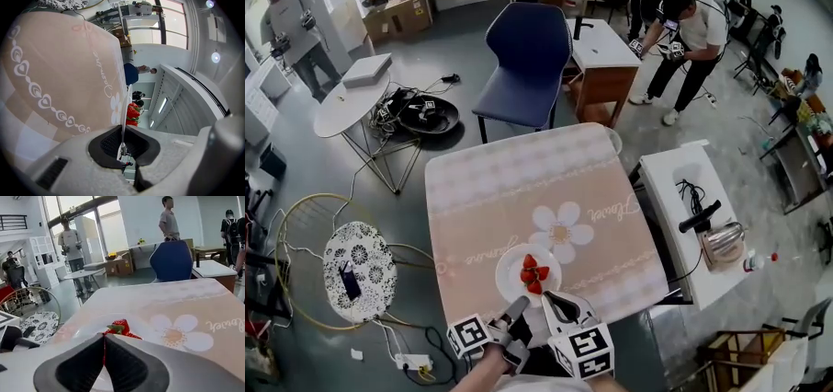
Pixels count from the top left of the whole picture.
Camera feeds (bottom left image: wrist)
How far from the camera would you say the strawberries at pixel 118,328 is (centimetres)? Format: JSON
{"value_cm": 17.3}
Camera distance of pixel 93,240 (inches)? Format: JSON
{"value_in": 121.8}
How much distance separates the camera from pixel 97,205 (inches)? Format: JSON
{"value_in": 121.8}
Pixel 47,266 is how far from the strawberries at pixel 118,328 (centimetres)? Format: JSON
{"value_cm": 385.1}
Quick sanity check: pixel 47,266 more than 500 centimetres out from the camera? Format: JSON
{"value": false}
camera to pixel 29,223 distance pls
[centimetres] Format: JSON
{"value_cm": 351.2}
